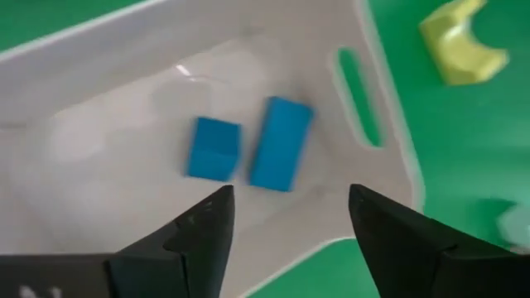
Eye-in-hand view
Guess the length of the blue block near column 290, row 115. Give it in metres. 0.059
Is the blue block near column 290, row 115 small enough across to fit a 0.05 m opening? yes
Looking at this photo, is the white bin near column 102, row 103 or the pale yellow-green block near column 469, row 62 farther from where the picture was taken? pale yellow-green block
